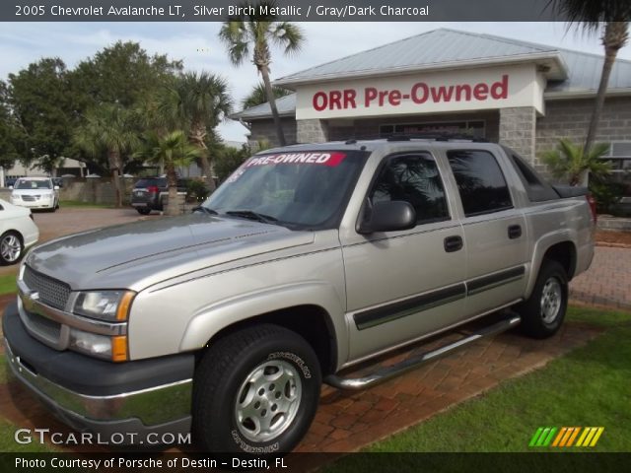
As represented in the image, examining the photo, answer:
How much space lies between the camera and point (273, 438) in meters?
3.04

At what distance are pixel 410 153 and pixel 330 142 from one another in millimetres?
652

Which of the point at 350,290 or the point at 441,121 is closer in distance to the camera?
the point at 350,290

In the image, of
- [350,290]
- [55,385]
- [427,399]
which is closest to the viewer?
[55,385]

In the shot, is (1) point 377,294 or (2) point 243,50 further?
(2) point 243,50

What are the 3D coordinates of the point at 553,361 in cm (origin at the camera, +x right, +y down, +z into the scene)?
(204, 107, 459)

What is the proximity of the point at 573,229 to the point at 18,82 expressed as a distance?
1871 inches

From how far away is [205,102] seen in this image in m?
21.5

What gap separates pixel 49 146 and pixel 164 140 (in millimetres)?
27949

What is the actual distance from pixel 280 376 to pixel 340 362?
1.48 ft

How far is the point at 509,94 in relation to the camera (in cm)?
1434

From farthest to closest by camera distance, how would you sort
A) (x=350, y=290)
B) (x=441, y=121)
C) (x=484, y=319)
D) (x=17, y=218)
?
1. (x=441, y=121)
2. (x=17, y=218)
3. (x=484, y=319)
4. (x=350, y=290)

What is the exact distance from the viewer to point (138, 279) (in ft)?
8.54

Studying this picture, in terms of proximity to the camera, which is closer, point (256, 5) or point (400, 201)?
point (400, 201)

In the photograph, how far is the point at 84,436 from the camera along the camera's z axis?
9.70 feet

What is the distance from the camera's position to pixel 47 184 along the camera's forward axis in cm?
2506

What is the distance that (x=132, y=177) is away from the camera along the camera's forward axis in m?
33.6

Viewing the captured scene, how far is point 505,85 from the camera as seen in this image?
1434 cm

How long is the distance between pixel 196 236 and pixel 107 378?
40.5 inches

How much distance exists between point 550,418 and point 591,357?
4.62ft

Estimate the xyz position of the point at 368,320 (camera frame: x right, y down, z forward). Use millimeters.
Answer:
(333, 532, 3389)

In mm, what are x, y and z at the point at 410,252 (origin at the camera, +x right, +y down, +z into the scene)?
(643, 110, 3627)

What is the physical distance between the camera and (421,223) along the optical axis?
3.80 meters
